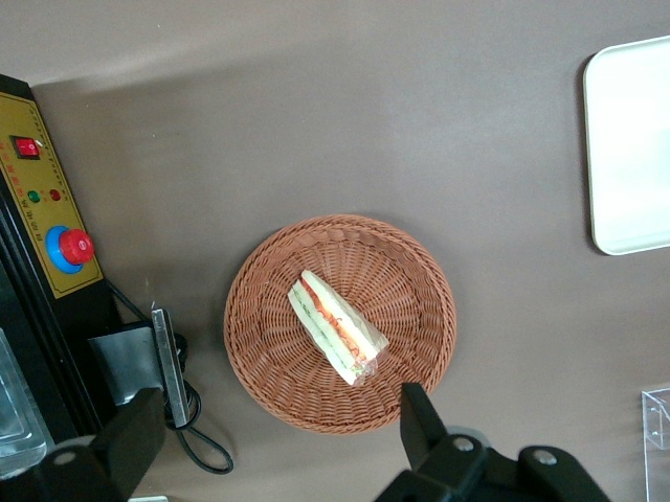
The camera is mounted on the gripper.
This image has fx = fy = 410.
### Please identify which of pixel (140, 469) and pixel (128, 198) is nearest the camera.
Pixel (140, 469)

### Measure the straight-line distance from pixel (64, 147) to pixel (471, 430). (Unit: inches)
Roughly 26.9in

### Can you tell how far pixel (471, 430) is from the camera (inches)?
Roughly 23.7in

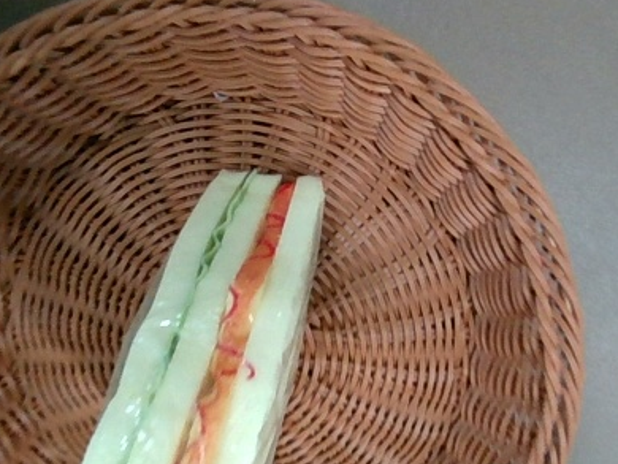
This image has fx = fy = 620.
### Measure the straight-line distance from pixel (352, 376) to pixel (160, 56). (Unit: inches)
Roughly 6.2in

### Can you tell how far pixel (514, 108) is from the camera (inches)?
Roughly 10.6in

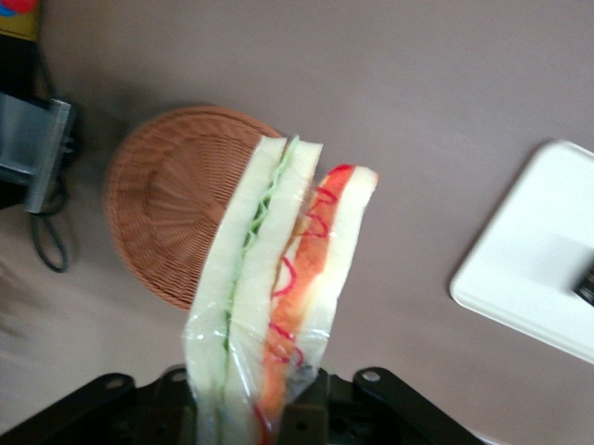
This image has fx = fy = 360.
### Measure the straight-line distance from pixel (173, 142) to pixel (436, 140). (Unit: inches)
Roughly 13.9in

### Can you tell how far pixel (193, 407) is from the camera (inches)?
Roughly 3.8in

